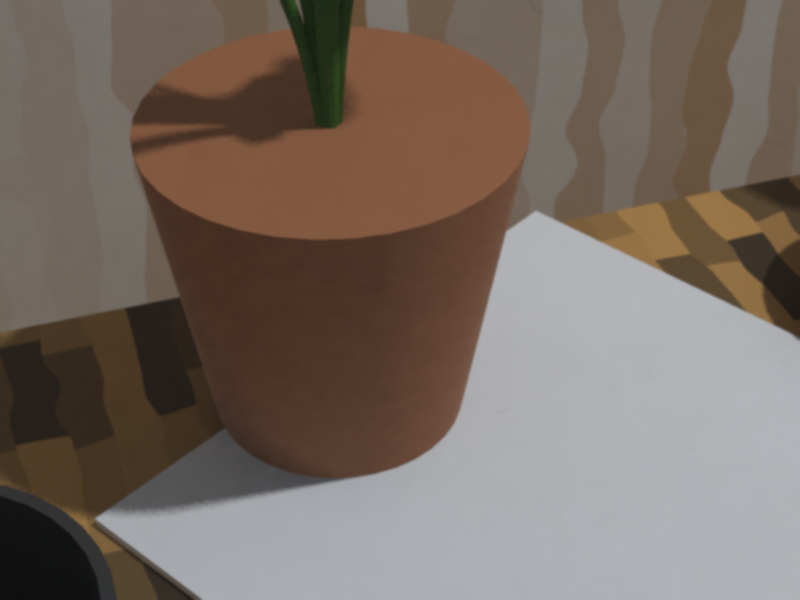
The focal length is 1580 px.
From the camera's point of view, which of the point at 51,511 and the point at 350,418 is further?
the point at 350,418

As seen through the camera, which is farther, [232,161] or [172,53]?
[172,53]

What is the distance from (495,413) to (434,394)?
0.133 ft

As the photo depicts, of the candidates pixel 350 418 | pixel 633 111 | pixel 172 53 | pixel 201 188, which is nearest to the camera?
pixel 201 188

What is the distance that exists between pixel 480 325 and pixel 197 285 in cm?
8.9

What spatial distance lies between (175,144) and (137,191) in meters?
0.270

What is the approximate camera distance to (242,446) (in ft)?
1.596

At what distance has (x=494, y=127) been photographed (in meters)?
0.443

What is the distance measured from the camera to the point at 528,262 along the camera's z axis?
0.562 metres

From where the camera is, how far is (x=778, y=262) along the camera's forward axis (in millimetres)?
566

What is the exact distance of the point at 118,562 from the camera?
454mm

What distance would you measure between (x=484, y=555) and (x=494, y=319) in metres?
0.108

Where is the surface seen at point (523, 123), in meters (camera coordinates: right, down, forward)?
(0.035, -0.050, 0.445)

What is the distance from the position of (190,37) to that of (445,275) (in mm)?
278

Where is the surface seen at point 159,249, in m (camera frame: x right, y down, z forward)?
(-0.110, -0.023, 0.723)

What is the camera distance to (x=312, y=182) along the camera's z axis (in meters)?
0.421

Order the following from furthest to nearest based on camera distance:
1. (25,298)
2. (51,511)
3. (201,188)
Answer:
1. (25,298)
2. (201,188)
3. (51,511)

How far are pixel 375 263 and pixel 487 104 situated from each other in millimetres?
70

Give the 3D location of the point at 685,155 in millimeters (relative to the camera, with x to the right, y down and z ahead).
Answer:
(143, -72, 790)

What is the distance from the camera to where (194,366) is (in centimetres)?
52.2

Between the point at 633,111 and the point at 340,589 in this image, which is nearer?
the point at 340,589

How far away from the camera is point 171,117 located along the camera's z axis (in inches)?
17.62

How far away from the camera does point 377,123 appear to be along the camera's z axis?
445mm
